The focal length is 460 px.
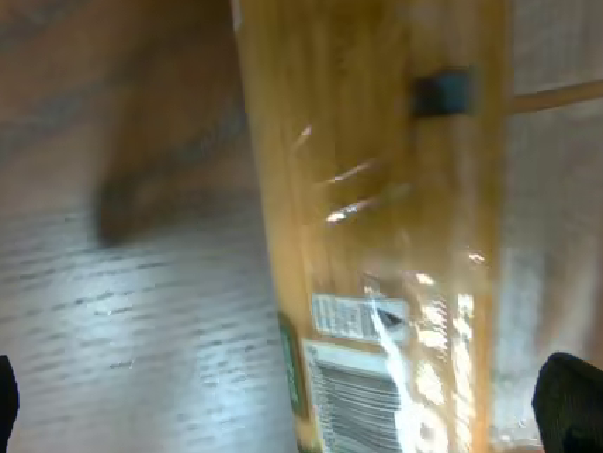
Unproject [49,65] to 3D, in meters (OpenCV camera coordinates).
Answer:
(-0.060, -0.038, 0.105)

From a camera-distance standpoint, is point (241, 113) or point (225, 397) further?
point (225, 397)

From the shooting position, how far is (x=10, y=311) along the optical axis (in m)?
0.127

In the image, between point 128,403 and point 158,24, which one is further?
point 128,403

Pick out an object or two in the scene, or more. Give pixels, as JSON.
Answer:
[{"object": "pack", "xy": [388, 230]}]

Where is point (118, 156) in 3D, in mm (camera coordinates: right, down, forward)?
(-47, -18, 114)

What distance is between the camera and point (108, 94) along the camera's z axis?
10.9 centimetres

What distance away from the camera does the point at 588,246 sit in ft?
0.440

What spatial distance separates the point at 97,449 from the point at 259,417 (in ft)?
0.179

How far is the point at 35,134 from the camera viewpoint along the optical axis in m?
0.110

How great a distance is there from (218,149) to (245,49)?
25 mm

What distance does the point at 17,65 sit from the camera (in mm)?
105

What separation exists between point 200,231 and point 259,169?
0.081ft

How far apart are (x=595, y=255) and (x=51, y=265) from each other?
156 mm

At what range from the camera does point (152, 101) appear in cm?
11.1

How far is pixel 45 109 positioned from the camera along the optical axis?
0.109 metres

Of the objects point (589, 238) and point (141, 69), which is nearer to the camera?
point (141, 69)

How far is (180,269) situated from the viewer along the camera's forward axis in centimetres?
12.7
